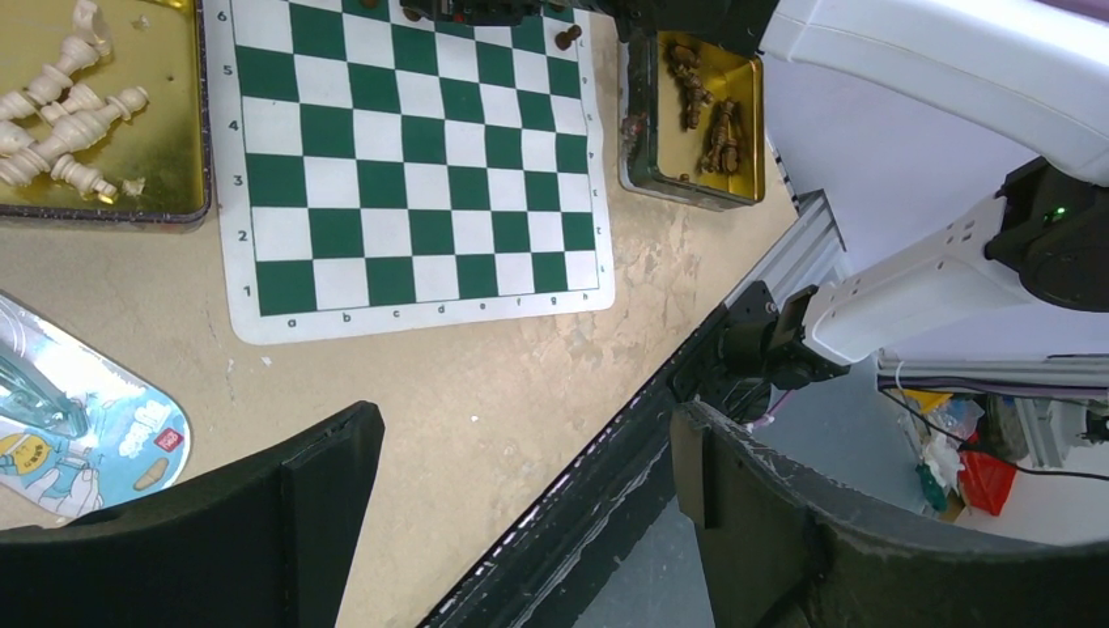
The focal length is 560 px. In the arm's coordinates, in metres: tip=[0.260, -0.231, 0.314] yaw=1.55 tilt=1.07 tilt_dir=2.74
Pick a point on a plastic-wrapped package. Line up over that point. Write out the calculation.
Plastic-wrapped package: at (94, 428)
Going straight down, the gripper lands at: (308, 394)
Error right in the image ≈ -0.116 m
Error up in the image ≈ -0.019 m
Image right, in the arm's axes = (cos(yaw), sin(yaw)) = (cos(1.55), sin(1.55)) = (0.021, 1.000)
Image up, in the arm's axes = (-sin(yaw), cos(yaw)) = (-1.000, 0.021)
Move = error right × image right + error up × image up = -0.116 × (0.021, 1.000) + (-0.019) × (-1.000, 0.021) = (0.017, -0.116) m
Target = tip + move = (0.260, -0.231) + (0.017, -0.116) = (0.277, -0.347) m
Distance to move = √(0.017² + (-0.116)²) = 0.117 m
Lined up before the move (within 0.02 m)? 0.117 ≥ 0.02, so no
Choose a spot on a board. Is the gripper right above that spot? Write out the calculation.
Board: at (406, 131)
Going straight down, the gripper lands at: (308, 394)
Error right in the image ≈ 0.059 m
Error up in the image ≈ 0.205 m
Image right, in the arm's axes = (cos(yaw), sin(yaw)) = (cos(1.55), sin(1.55)) = (0.021, 1.000)
Image up, in the arm's axes = (-sin(yaw), cos(yaw)) = (-1.000, 0.021)
Move = error right × image right + error up × image up = 0.059 × (0.021, 1.000) + 0.205 × (-1.000, 0.021) = (-0.204, 0.063) m
Target = tip + move = (0.260, -0.231) + (-0.204, 0.063) = (0.056, -0.168) m
Distance to move = √((-0.204)² + 0.063²) = 0.214 m
Lined up (within 0.02 m)? 0.214 ≥ 0.02, so no
